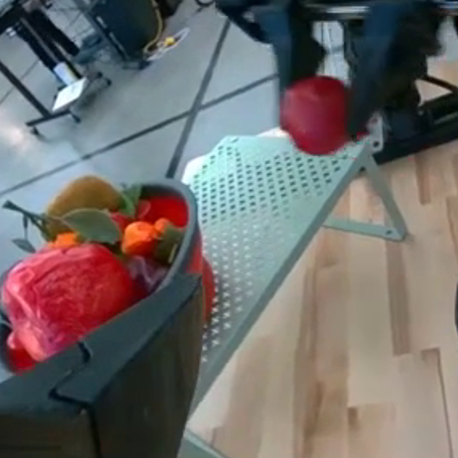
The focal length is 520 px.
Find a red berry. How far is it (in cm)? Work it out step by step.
Pixel: (314, 108)
Endpoints: (313, 78), (315, 155)
Size in the image = √((315 - 313)² + (155 - 78)²) = 77 px
Physical size ≈ 4.5 cm
Depth = focal length × physical size / size in the image = 520 × 4.5 / 77 = 30.4 cm
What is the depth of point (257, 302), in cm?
42.0
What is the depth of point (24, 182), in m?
3.86
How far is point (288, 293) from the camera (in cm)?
60.3
